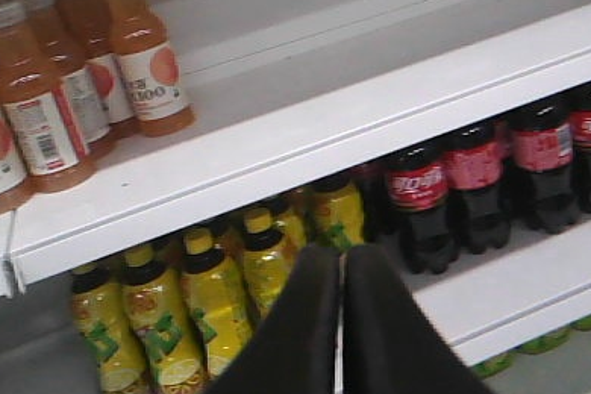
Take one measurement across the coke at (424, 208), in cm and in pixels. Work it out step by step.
Actual span ~ 6.2 cm
Edge pixels: (397, 214), (444, 204)
Span in the image = sqrt((444 - 397)**2 + (214 - 204)**2) = 48 px
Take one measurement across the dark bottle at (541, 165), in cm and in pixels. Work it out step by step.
Actual span ~ 6.6 cm
Edge pixels: (518, 168), (570, 162)
Span in the image = sqrt((570 - 518)**2 + (168 - 162)**2) = 52 px
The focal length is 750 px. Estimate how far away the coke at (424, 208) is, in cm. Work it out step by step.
Depth = focal length * actual span / span in the image = 750 * 6.2 / 48 = 96.9 cm
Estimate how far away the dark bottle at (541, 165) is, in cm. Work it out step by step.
Depth = focal length * actual span / span in the image = 750 * 6.6 / 52 = 95.2 cm
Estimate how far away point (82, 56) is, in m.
0.835
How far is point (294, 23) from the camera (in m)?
1.052
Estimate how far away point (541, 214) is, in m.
1.016
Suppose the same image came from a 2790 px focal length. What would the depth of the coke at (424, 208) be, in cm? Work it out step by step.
Depth = focal length * actual span / span in the image = 2790 * 6.2 / 48 = 360.4 cm
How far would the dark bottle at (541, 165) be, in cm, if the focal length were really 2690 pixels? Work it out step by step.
Depth = focal length * actual span / span in the image = 2690 * 6.6 / 52 = 341.4 cm
